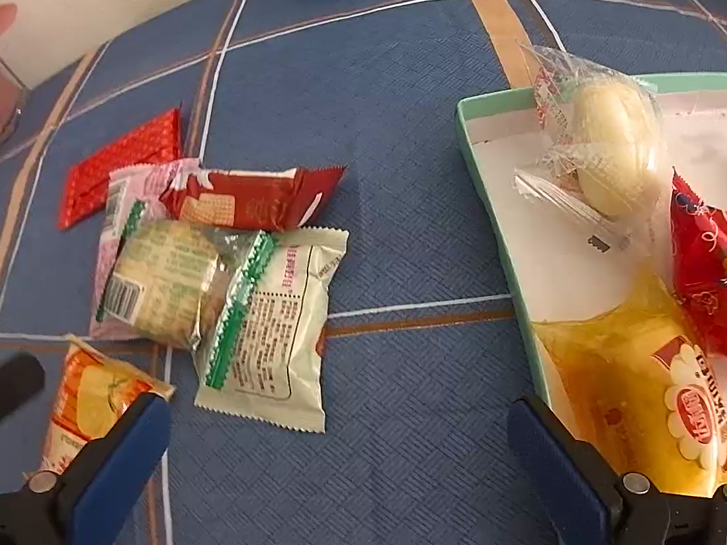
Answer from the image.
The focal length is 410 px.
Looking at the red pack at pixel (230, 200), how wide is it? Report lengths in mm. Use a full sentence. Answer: The true width of the red pack at pixel (230, 200) is 25 millimetres.
